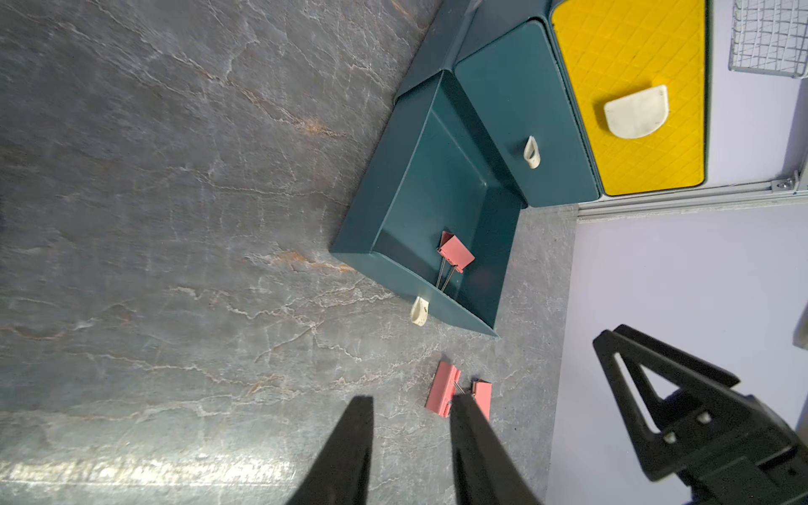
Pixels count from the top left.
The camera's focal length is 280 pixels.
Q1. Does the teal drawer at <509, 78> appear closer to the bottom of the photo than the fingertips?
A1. no

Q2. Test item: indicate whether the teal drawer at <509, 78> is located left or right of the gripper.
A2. right

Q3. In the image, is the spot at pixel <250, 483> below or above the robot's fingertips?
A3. below

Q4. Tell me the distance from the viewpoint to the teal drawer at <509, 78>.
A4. 0.222 metres

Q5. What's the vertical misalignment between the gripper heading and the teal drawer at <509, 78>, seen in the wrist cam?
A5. up 0.099 metres

